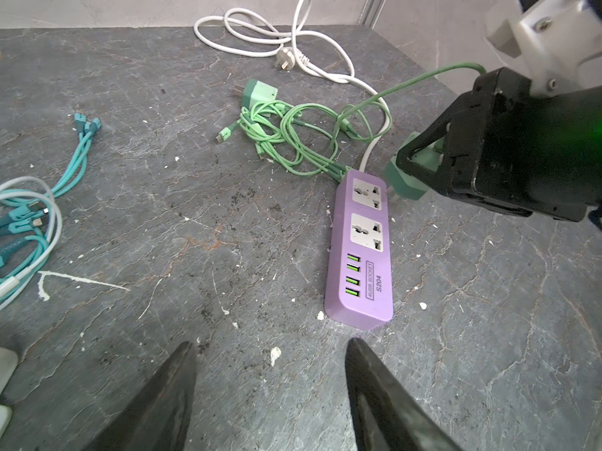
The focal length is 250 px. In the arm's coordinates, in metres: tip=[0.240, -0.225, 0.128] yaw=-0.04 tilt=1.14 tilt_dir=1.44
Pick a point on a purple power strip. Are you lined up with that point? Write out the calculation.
Purple power strip: at (363, 311)
Spot straight below the gripper: (238, 392)
Offset right in the picture ≈ 0.094 m
Offset up in the picture ≈ 0.050 m
Picture right, in the arm's axes = (cos(yaw), sin(yaw)) = (cos(-0.04), sin(-0.04)) = (0.999, -0.040)
Picture up, in the arm's axes = (-sin(yaw), cos(yaw)) = (0.040, 0.999)
Move = offset right × picture right + offset up × picture up = 0.094 × (0.999, -0.040) + 0.050 × (0.040, 0.999) = (0.096, 0.046) m
New position = tip + move = (0.240, -0.225) + (0.096, 0.046) = (0.336, -0.179) m
Length of the move = √(0.096² + 0.046²) = 0.106 m
Lined up (within 0.02 m)? 0.106 ≥ 0.02, so no
